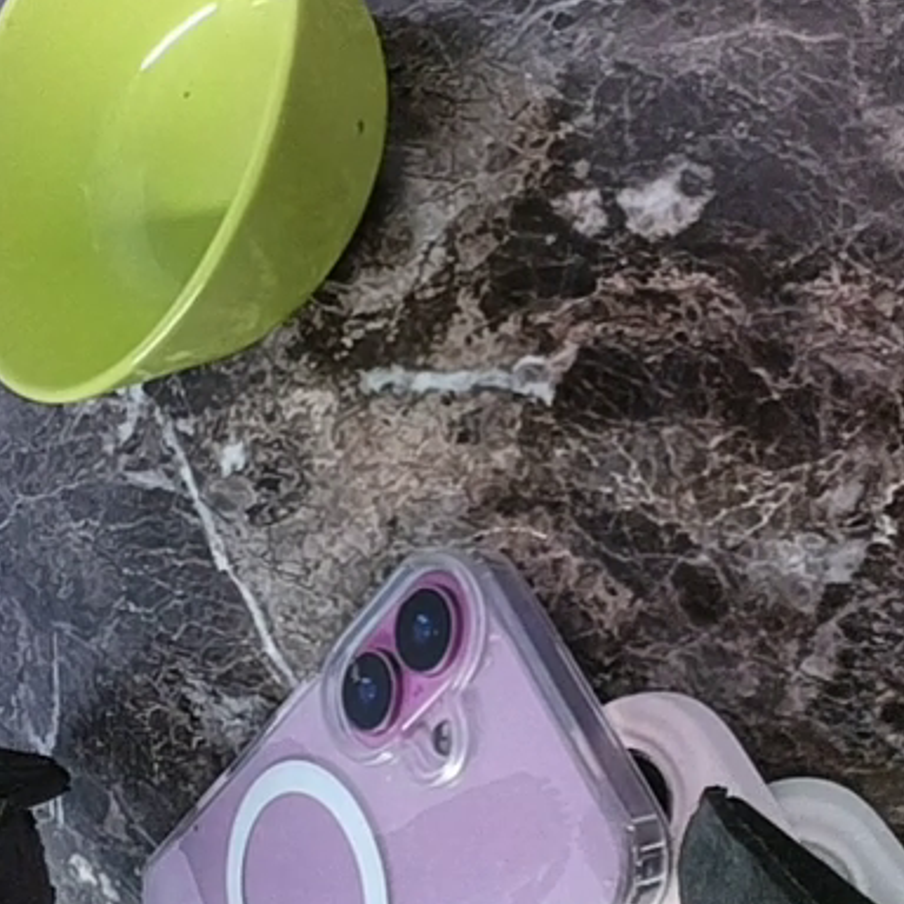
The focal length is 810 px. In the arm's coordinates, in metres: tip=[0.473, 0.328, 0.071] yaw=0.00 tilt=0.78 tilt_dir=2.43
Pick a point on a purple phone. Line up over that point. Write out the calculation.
Purple phone: pixel (436, 827)
Going straight down, the gripper lands at: (474, 789)
Error right in the picture ≈ -0.007 m
Error up in the picture ≈ -0.009 m
Picture right, in the arm's axes = (cos(yaw), sin(yaw)) = (cos(0.00), sin(0.00)) = (1.000, 0.000)
Picture up, in the arm's axes = (-sin(yaw), cos(yaw)) = (0.000, 1.000)
Move = error right * picture right + error up * picture up = -0.007 * (1.000, 0.000) + (-0.009) * (0.000, 1.000) = (-0.007, -0.009) m
Goal = tip + move = (0.473, 0.328) + (-0.007, -0.009) = (0.466, 0.319) m
Distance to move = sqrt((-0.007)^2 + (-0.009)^2) = 0.011 m
Lined up before the move (within 0.02 m)? 0.011 < 0.02, so yes
